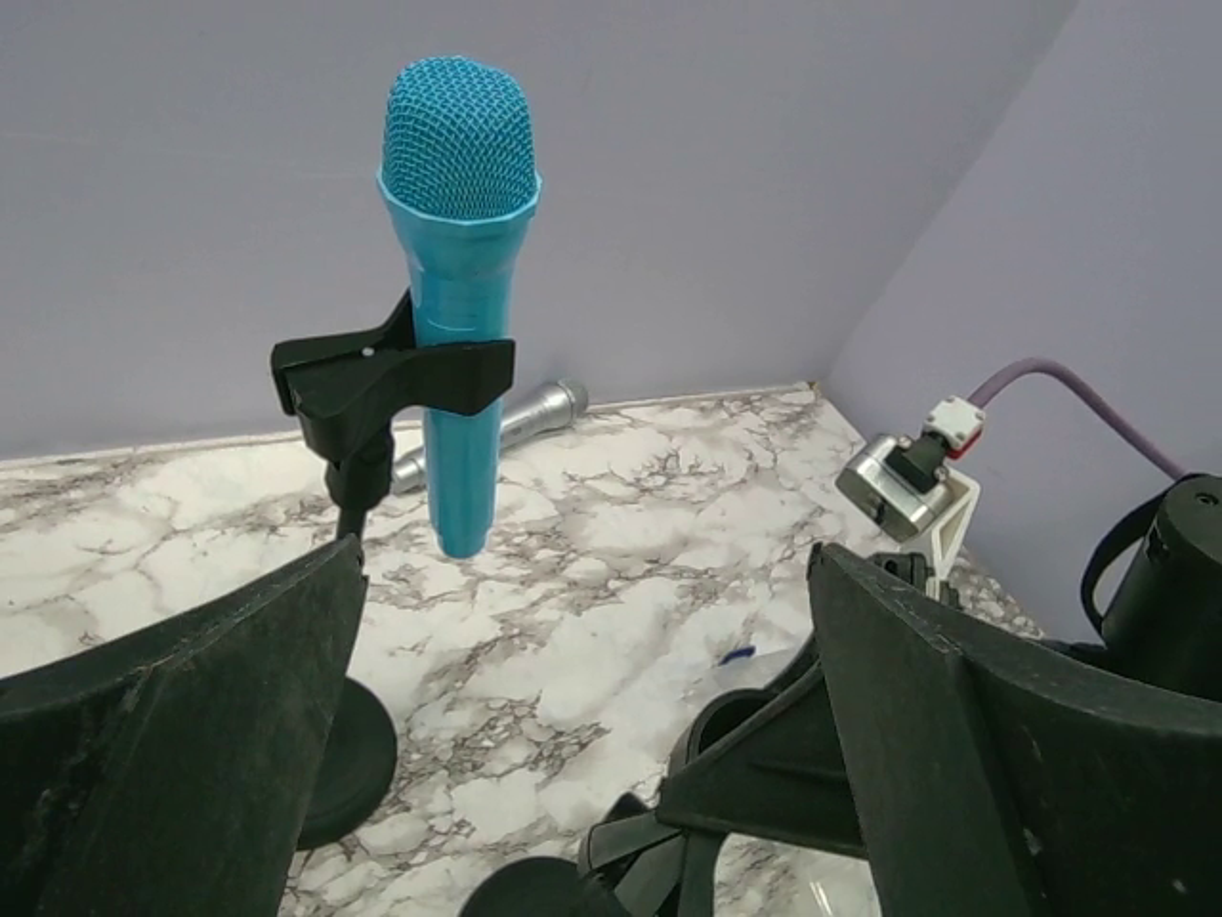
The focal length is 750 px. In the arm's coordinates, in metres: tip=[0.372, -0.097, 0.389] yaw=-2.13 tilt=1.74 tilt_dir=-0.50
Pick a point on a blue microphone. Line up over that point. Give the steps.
Blue microphone: pixel (461, 182)
Spot straight below the gripper: below the picture
Offset right in the picture ≈ -0.048 m
Offset up in the picture ≈ 0.113 m
Picture right, in the arm's axes = (cos(yaw), sin(yaw)) = (cos(-2.13), sin(-2.13)) = (-0.531, -0.848)
Picture up, in the arm's axes = (-sin(yaw), cos(yaw)) = (0.848, -0.531)
Move = offset right · picture right + offset up · picture up = -0.048 · (-0.531, -0.848) + 0.113 · (0.848, -0.531) = (0.121, -0.019) m
Target = tip + move = (0.372, -0.097) + (0.121, -0.019) = (0.493, -0.116) m
Distance to move = √(0.121² + (-0.019)²) = 0.122 m
Already lined up (within 0.02 m)? 0.122 ≥ 0.02, so no
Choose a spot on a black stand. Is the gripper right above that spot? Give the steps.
Black stand: pixel (346, 383)
Spot straight below the gripper: below the picture
Offset right in the picture ≈ -0.069 m
Offset up in the picture ≈ 0.108 m
Picture right, in the arm's axes = (cos(yaw), sin(yaw)) = (cos(-2.13), sin(-2.13)) = (-0.531, -0.848)
Picture up, in the arm's axes = (-sin(yaw), cos(yaw)) = (0.848, -0.531)
Move = offset right · picture right + offset up · picture up = -0.069 · (-0.531, -0.848) + 0.108 · (0.848, -0.531) = (0.128, 0.001) m
Target = tip + move = (0.372, -0.097) + (0.128, 0.001) = (0.500, -0.096) m
Distance to move = √(0.128² + 0.001²) = 0.128 m
Lined up (within 0.02 m)? 0.128 ≥ 0.02, so no
